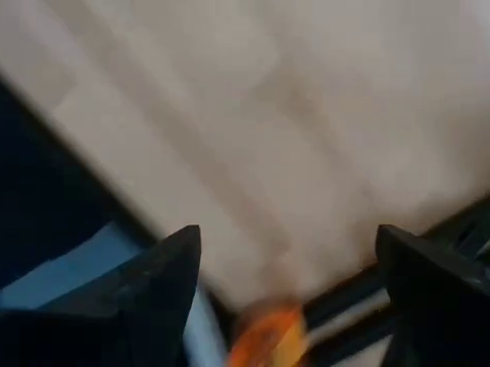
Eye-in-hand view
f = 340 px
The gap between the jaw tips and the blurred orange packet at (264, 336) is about 9 inches.
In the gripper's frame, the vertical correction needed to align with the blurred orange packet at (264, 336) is 7 inches down.
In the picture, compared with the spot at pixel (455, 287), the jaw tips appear higher.
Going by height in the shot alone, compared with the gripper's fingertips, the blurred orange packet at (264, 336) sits lower.
